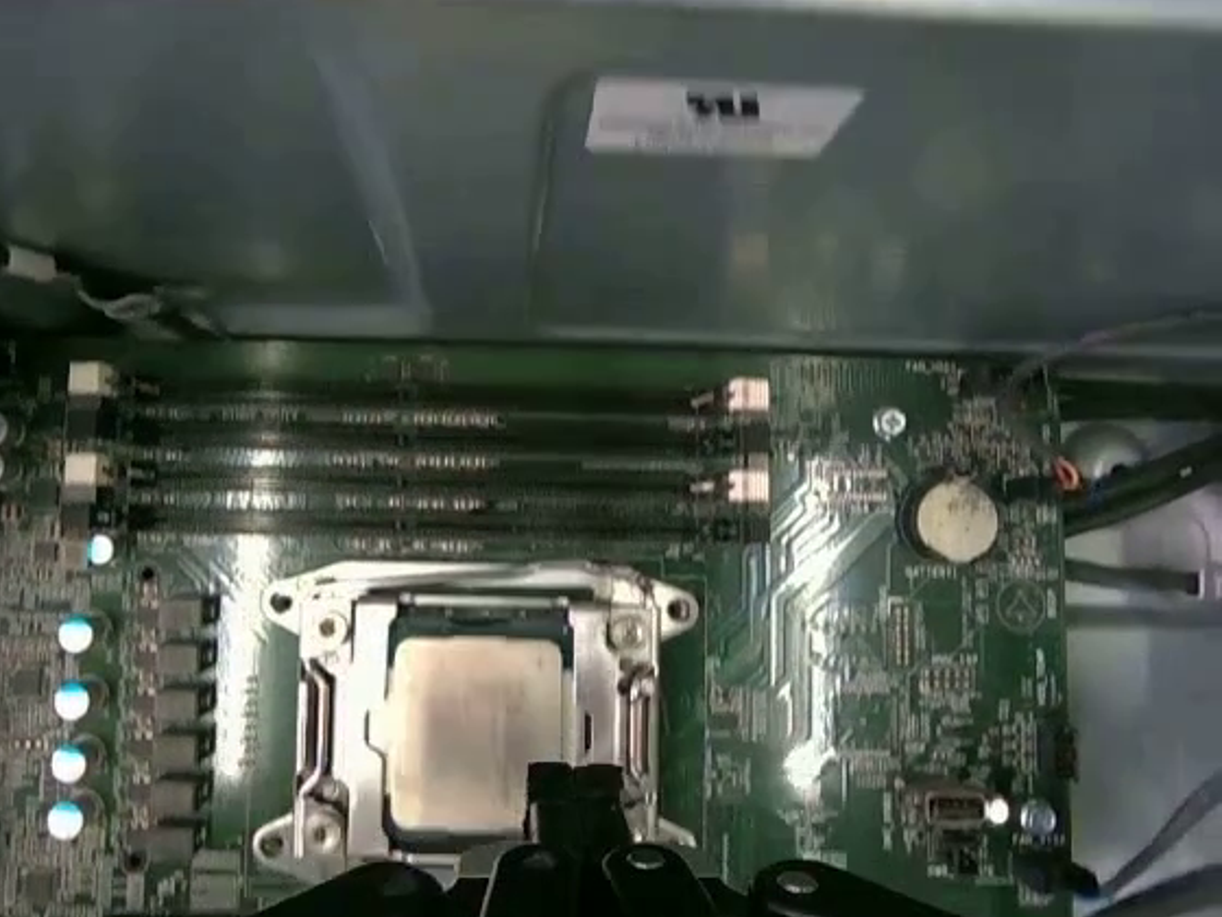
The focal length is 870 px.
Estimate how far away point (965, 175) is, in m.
0.113
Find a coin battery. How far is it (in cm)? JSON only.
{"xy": [954, 516], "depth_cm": 20.5}
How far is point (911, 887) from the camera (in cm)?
20.4
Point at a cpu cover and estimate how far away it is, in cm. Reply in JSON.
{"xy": [481, 588], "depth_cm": 20.2}
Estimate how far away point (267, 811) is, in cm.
19.9
